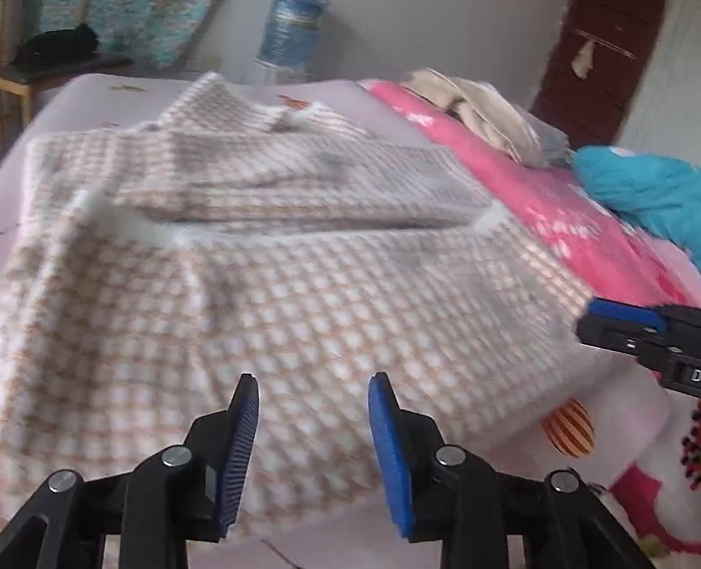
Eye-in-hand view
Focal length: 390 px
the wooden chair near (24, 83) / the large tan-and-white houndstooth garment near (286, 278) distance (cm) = 107.2
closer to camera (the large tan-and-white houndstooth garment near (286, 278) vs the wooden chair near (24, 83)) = large tan-and-white houndstooth garment
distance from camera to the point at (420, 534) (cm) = 6.5
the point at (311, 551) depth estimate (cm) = 13.2
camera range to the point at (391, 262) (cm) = 23.9
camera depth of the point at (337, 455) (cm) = 14.5
